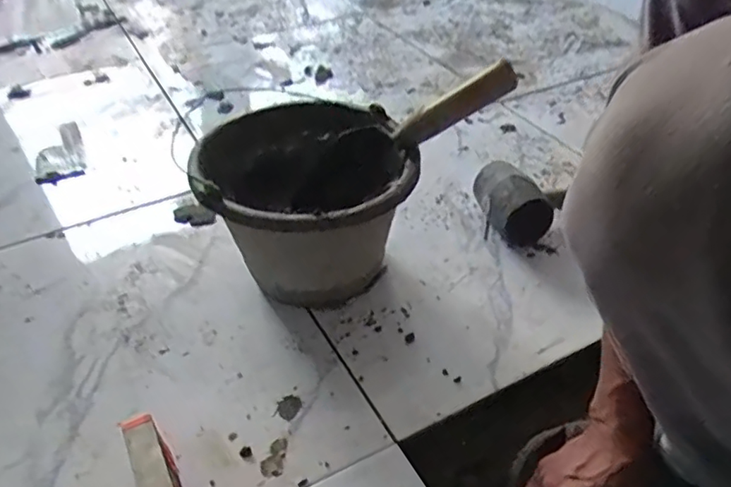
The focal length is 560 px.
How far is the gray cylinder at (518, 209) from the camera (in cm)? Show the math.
Opposite edges: (475, 178), (546, 232)
Physical size: about 11.5 cm
Size in the image = sqrt((546 - 475)^2 + (232 - 178)^2) = 89 px
Depth = focal length * physical size / size in the image = 560 * 11.5 / 89 = 72.4 cm
